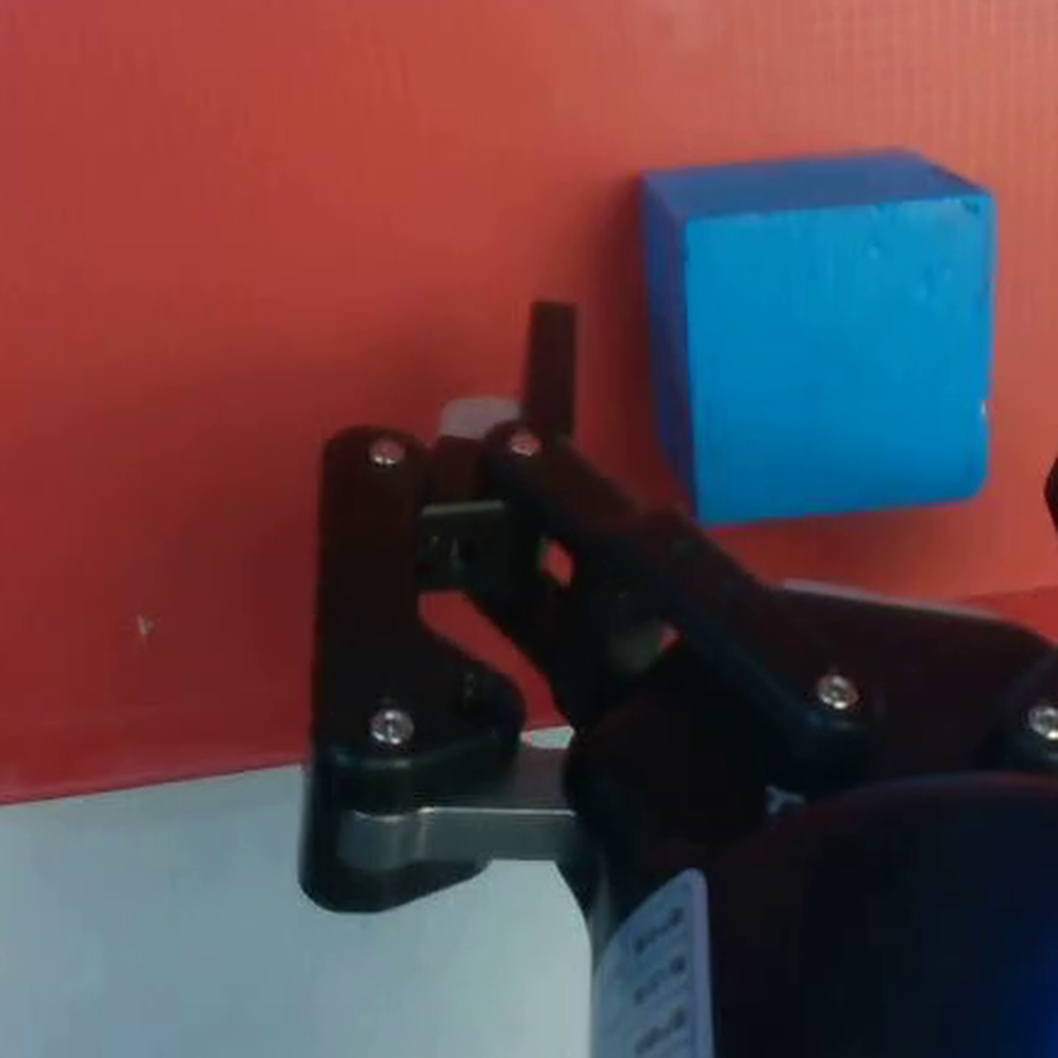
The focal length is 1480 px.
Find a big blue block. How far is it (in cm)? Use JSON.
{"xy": [817, 286], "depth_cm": 23.3}
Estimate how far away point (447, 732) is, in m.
0.151
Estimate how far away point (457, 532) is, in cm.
18.4
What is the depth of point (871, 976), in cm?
11.0
